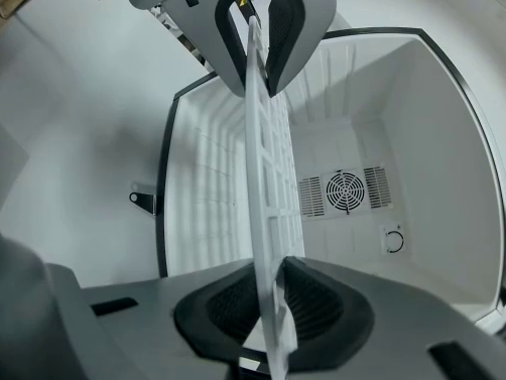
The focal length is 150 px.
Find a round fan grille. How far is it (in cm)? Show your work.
Location: (345, 188)
Endpoints: (326, 188), (363, 195)
Size in the image = √((363 − 326)² + (195 − 188)²) = 38 px
True size ≈ 8.2 cm
Depth = focal length × true size / size in the image = 150 × 8.2 / 38 = 32.4 cm
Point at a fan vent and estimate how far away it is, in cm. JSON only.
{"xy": [376, 174], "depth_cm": 29.2}
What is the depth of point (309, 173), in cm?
34.1
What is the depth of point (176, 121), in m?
0.213
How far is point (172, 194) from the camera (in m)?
0.192
